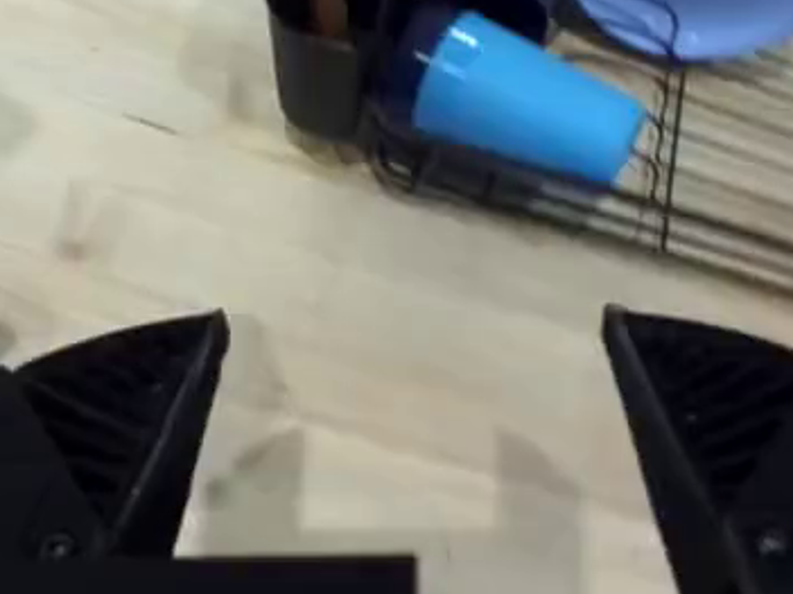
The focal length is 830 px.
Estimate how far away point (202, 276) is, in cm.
44.8
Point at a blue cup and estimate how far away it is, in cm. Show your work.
Pixel: (475, 89)
Endpoints: (492, 152), (531, 44)
Size in the image = √((531 - 492)² + (152 - 44)²) = 115 px
True size ≈ 5.8 cm
Depth = focal length · true size / size in the image = 830 · 5.8 / 115 = 41.9 cm
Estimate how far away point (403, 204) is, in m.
0.483
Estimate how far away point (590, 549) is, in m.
0.439
